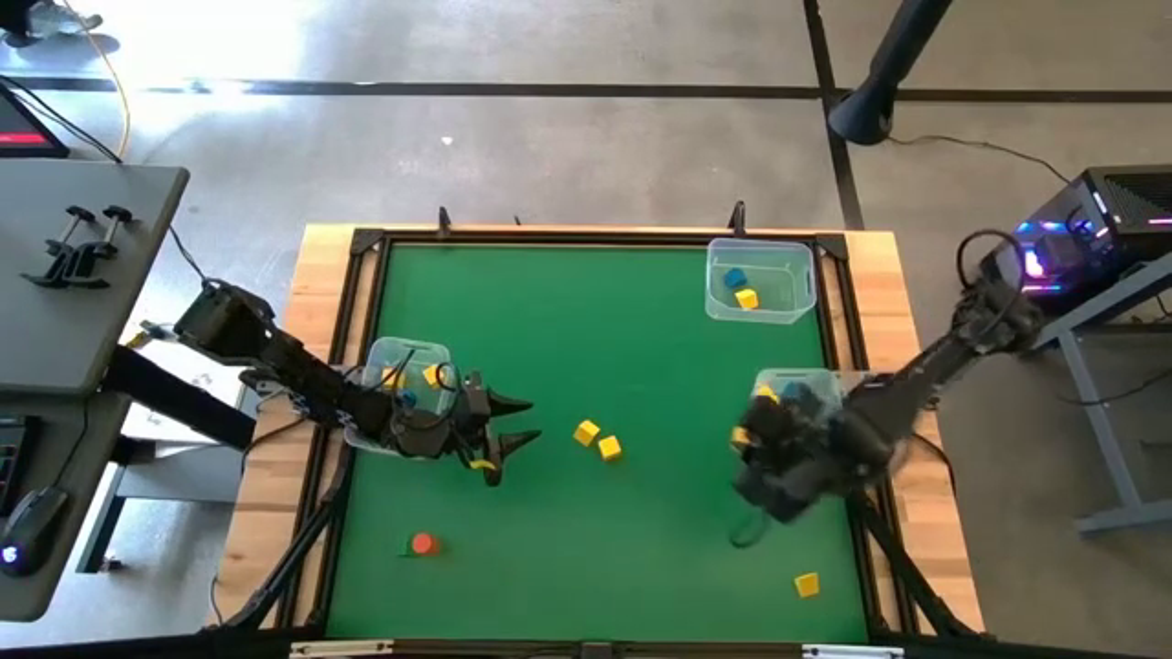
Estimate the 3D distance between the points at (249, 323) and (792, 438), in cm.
69.8
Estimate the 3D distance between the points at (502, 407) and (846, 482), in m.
0.509
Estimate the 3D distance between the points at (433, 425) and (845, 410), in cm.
51.7
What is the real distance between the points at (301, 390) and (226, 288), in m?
0.210
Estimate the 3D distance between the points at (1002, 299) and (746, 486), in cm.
38.3
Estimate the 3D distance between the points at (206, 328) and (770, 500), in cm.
69.2
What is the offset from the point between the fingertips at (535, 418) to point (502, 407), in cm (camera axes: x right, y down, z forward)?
-5.2, -1.8, -0.5
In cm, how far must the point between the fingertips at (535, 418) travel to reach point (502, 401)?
5.9
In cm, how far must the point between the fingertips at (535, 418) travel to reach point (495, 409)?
6.6
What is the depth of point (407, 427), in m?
0.780
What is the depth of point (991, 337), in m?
0.641
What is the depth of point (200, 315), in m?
0.677
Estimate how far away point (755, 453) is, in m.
0.806
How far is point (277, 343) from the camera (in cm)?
70.7
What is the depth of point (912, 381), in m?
0.648
